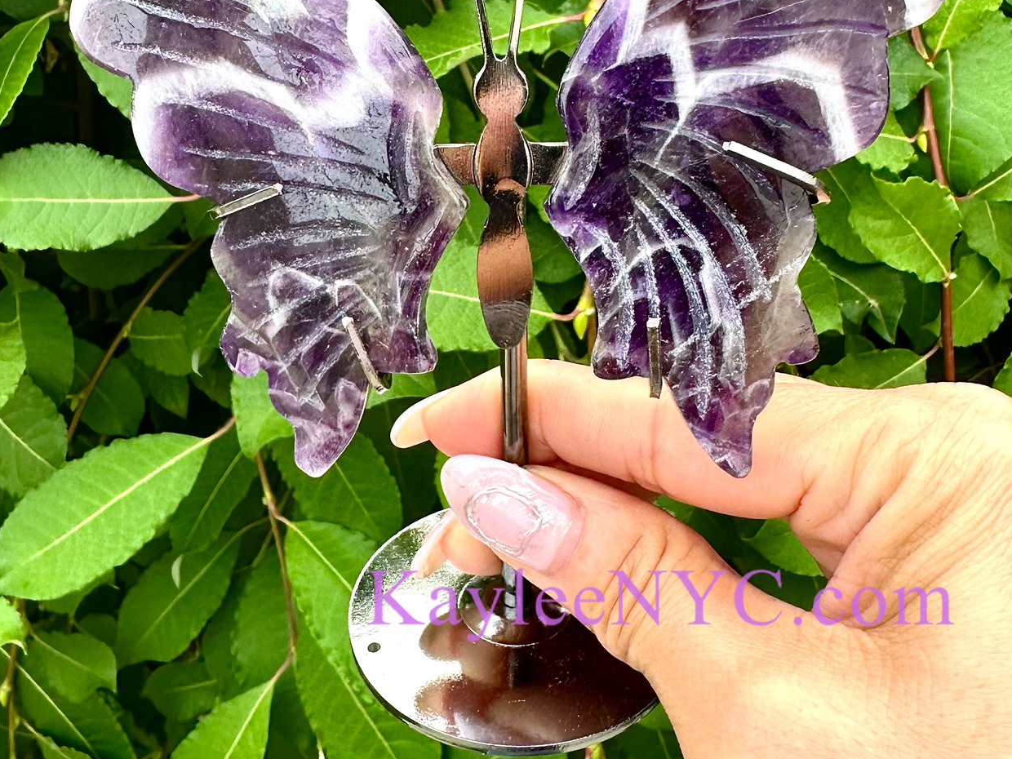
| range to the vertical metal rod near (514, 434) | 24.3 cm |
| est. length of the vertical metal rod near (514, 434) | 4.6 cm |
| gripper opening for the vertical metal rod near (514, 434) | 0.3 cm |
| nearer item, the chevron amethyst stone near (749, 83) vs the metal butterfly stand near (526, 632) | The chevron amethyst stone |
